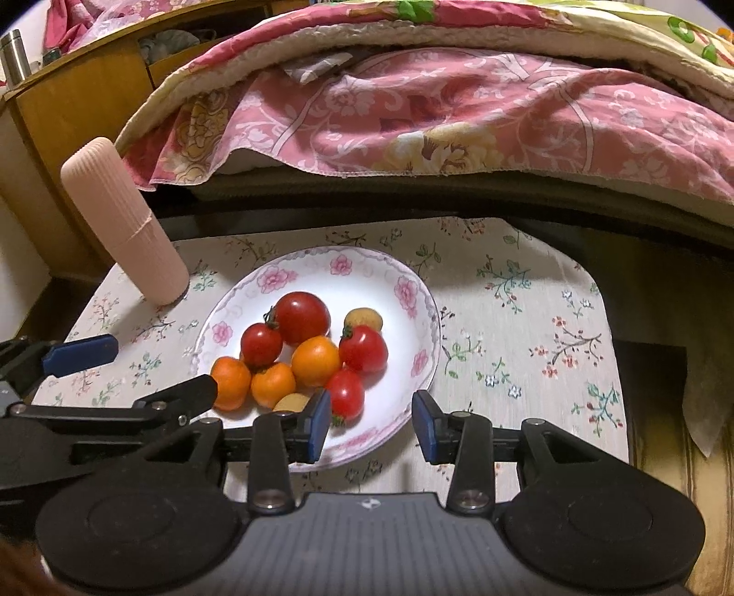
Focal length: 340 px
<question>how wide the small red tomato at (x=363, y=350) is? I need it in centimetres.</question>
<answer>3.1 cm, roughly.</answer>
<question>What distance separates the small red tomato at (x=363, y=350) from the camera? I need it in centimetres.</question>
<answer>About 21.5 cm.</answer>
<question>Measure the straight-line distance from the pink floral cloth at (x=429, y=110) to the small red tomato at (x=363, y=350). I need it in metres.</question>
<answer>About 0.180 m.</answer>
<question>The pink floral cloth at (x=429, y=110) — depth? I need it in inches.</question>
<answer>The pink floral cloth at (x=429, y=110) sits about 8.5 in away.</answer>
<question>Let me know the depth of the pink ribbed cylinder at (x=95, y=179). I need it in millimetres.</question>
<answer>It's roughly 195 mm from the lens.</answer>
